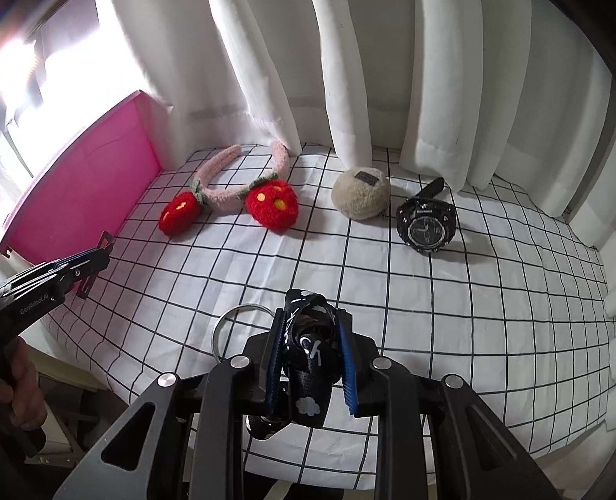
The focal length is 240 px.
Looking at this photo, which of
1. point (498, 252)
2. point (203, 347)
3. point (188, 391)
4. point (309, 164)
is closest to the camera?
point (188, 391)

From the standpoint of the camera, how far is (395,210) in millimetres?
281

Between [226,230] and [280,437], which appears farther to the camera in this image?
[226,230]

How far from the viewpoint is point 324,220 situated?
0.281m

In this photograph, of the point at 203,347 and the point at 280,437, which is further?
the point at 203,347

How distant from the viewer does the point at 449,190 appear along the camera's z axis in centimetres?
29.6

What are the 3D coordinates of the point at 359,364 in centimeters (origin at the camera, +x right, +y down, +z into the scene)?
(1.8, 4.0, 7.4)

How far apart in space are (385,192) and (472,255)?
0.128 meters

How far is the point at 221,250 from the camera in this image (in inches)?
10.61

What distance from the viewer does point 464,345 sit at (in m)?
0.179

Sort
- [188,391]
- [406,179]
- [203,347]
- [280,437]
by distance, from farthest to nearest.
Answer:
[406,179], [203,347], [280,437], [188,391]

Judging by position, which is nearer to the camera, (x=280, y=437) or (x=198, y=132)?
(x=280, y=437)

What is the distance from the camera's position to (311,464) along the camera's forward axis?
0.135 m

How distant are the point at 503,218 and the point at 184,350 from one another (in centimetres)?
43.8

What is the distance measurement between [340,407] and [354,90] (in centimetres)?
31.7

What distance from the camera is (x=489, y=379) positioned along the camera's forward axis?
15.4cm

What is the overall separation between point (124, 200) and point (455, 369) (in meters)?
0.527

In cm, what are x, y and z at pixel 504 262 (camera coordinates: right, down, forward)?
(24.1, 1.2, 22.0)

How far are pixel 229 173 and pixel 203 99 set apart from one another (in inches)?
6.71

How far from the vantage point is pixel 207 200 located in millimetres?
291

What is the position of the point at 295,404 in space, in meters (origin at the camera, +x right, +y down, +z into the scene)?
(-0.005, 0.059, 0.078)

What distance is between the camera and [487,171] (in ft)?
0.857

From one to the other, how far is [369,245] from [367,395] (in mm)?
204
